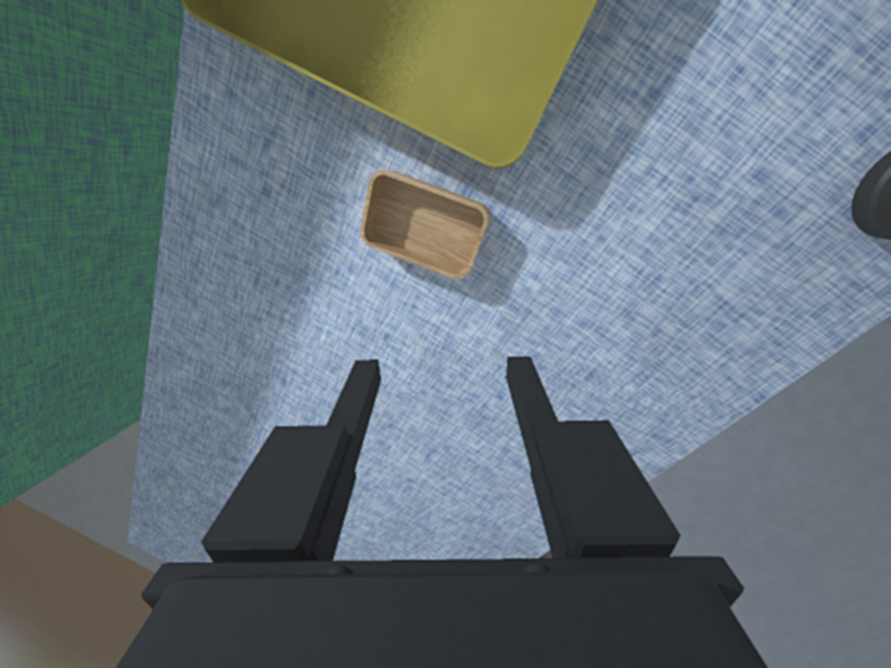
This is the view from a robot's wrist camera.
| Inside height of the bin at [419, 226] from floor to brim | 30 mm |
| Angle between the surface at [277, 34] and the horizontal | 0 degrees |
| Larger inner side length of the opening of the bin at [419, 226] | 127 mm |
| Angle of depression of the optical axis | 63 degrees |
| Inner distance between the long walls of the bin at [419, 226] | 76 mm |
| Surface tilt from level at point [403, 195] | 0 degrees |
